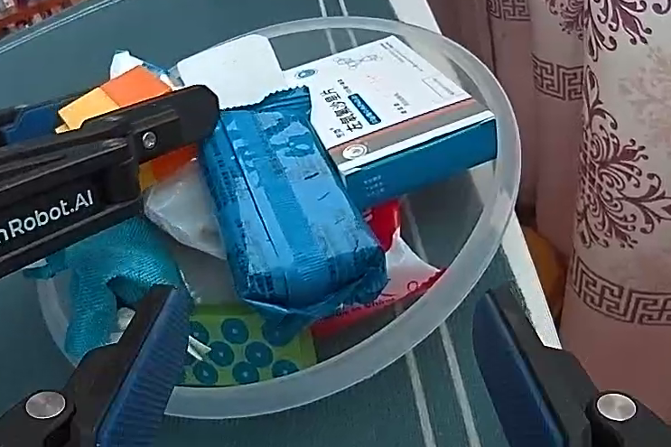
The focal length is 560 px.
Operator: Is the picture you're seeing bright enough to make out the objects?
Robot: Yes, bright enough.
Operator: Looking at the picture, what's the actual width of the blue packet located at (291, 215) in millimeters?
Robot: 46 mm.
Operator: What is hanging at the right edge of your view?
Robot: It's a pinkish curtain with a dark red floral and geometric pattern.
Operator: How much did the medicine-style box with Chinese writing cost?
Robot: I can't tell what the box cost from a photo.
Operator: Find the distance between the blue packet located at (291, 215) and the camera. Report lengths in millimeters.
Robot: 182 mm.
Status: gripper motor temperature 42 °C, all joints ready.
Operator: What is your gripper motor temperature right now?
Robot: My gripper motor temperature is 42 °C.
